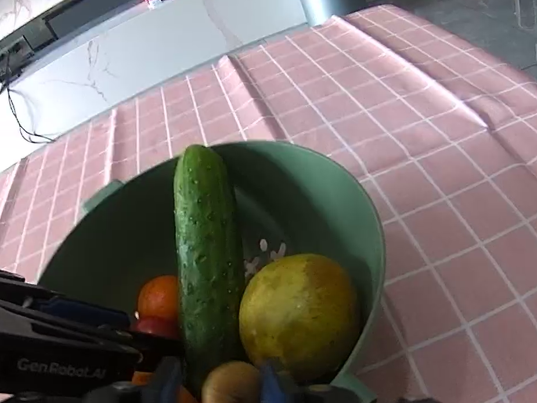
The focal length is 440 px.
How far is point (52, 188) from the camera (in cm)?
50.4
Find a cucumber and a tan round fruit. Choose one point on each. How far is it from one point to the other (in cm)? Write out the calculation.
Cucumber: pixel (208, 238), depth: about 23.7 cm
Tan round fruit: pixel (298, 312), depth: about 19.4 cm
Offset across the image: about 5.5 cm
Depth offset = 23.7 - 19.4 = 4.3 cm
Straight-line distance = sqrt(offset across the image^2 + depth offset^2) = sqrt(5.5^2 + 4.3^2) = 7.0 cm
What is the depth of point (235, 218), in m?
0.247
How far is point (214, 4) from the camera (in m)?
1.465
